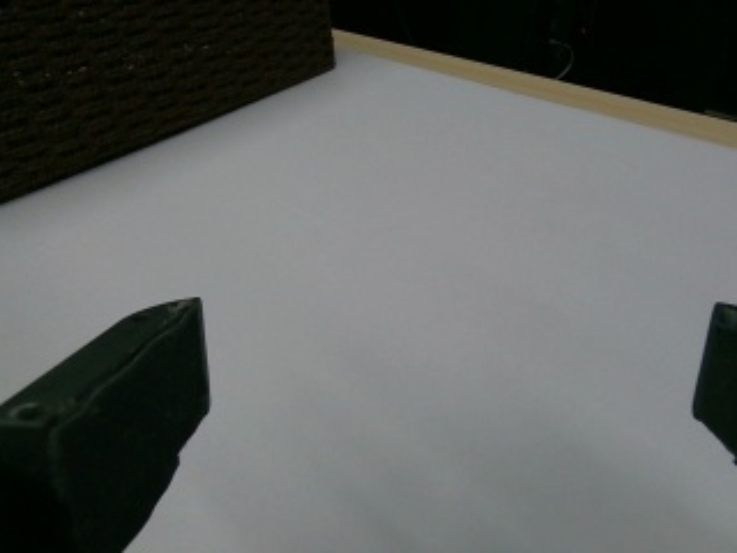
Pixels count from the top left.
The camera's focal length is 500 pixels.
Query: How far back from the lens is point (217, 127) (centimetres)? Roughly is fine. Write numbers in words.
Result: Forty-three centimetres
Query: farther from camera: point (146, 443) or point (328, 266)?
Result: Point (328, 266)
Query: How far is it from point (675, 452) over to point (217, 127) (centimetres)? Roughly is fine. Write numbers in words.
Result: Forty centimetres
